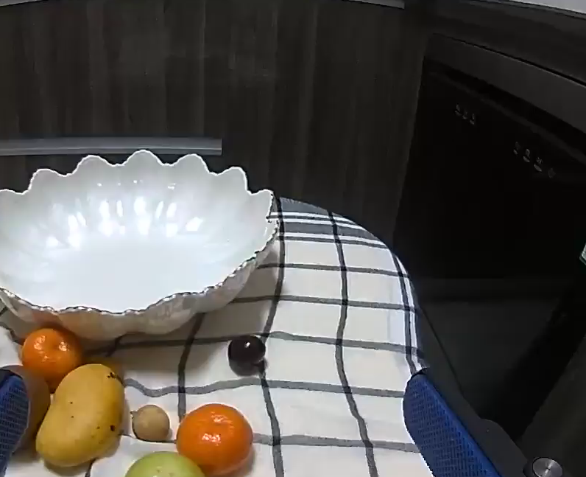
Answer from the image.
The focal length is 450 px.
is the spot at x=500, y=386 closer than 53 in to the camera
Yep.
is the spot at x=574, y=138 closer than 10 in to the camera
Nope.
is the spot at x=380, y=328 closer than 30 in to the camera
Yep.
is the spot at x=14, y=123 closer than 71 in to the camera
Yep.
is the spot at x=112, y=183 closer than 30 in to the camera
Yep.
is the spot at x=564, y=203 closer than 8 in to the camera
Nope.
